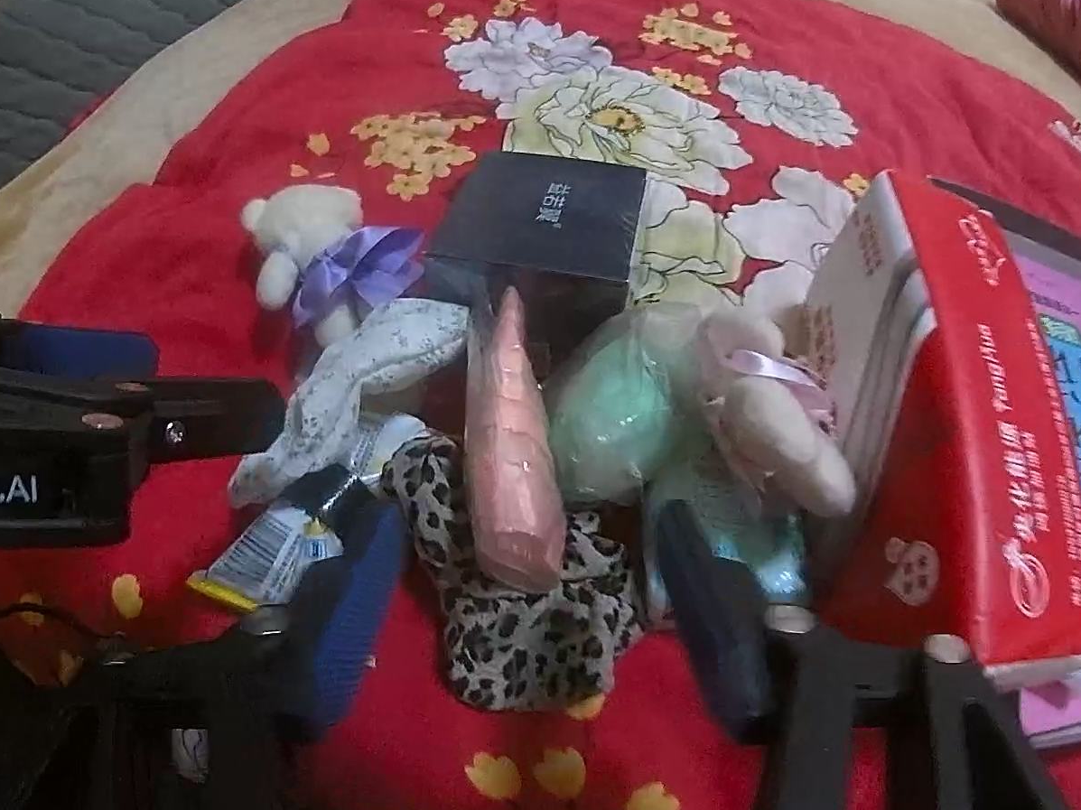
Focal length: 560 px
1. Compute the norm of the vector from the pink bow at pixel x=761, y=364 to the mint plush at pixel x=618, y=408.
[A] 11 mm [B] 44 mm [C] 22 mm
B
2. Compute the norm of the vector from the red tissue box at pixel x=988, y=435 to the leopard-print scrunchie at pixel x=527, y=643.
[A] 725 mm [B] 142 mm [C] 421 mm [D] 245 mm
B
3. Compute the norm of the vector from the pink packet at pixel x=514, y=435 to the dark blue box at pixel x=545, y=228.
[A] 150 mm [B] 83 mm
B
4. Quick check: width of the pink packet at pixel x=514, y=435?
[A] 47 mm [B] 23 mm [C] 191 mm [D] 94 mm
B
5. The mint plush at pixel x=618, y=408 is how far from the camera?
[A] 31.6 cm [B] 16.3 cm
B
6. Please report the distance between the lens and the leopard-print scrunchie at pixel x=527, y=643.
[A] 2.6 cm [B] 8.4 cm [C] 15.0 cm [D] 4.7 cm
C
